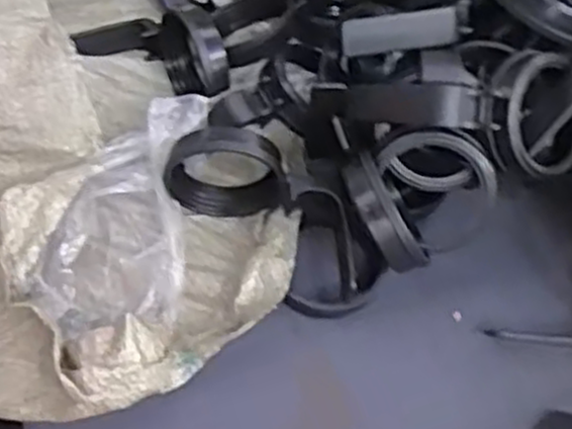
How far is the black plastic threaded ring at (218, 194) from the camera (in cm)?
50.1
